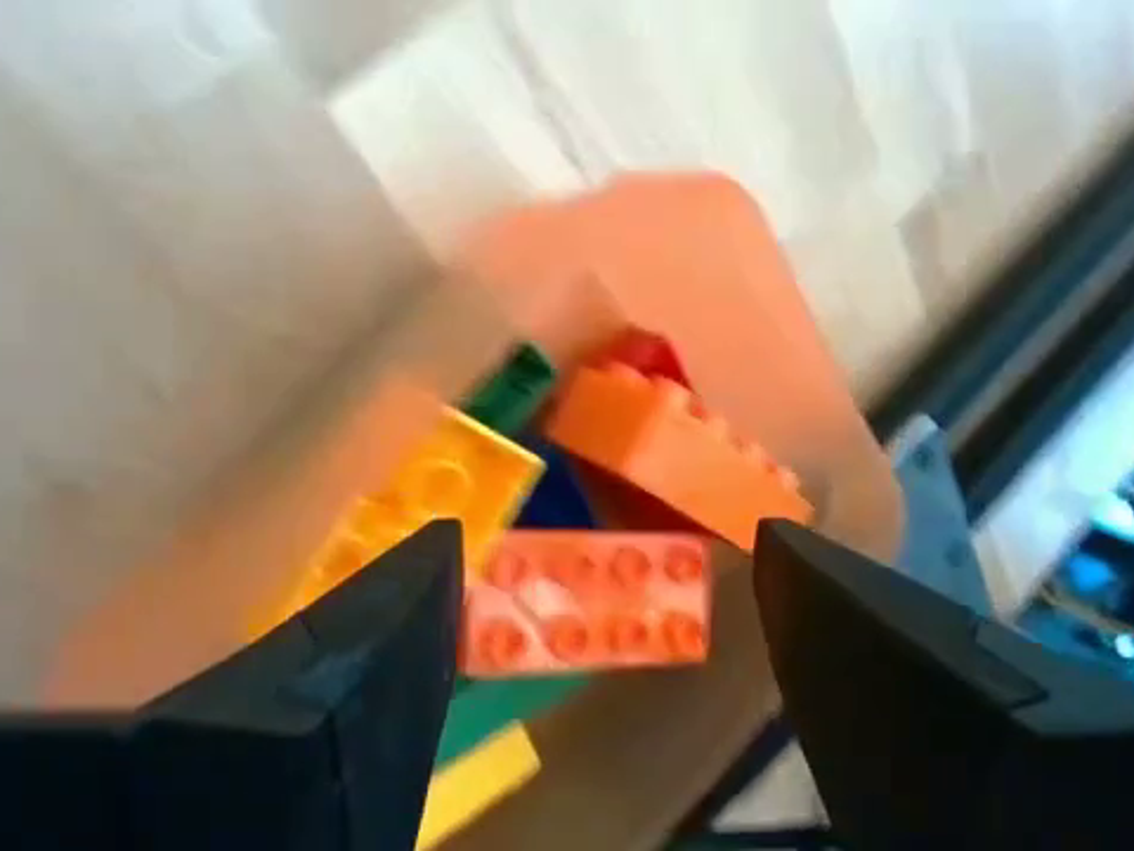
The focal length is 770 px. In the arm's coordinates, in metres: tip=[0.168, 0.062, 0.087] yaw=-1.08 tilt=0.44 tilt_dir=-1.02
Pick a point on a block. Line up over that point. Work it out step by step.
Block: at (589, 601)
Where the gripper would land: (510, 456)
Offset right in the image ≈ 0.022 m
Offset up in the image ≈ -0.041 m
Image right, in the arm's axes = (cos(yaw), sin(yaw)) = (cos(-1.08), sin(-1.08)) = (0.471, -0.882)
Image up, in the arm's axes = (-sin(yaw), cos(yaw)) = (0.882, 0.471)
Move = offset right × image right + offset up × image up = 0.022 × (0.471, -0.882) + (-0.041) × (0.882, 0.471) = (-0.026, -0.039) m
Goal = tip + move = (0.168, 0.062) + (-0.026, -0.039) = (0.142, 0.023) m
Distance to move = √((-0.026)² + (-0.039)²) = 0.047 m
Lined up already (within 0.02 m)? 0.047 ≥ 0.02, so no
